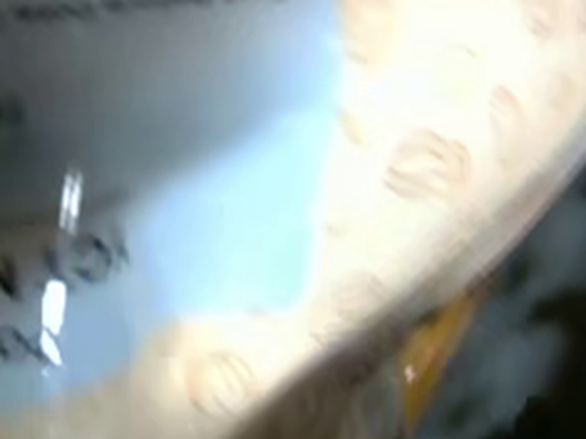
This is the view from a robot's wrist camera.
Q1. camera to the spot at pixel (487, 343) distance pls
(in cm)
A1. 20.8 centimetres.

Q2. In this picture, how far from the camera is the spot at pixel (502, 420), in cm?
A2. I'd say 20.9 centimetres.

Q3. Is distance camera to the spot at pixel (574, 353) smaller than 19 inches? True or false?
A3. True

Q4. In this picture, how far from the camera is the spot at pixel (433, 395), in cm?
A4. Estimated at 20.6 centimetres.

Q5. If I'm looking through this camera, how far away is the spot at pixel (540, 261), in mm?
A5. The depth is 209 millimetres.

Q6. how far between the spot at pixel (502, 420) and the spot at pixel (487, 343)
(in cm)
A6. Around 2.0 centimetres.

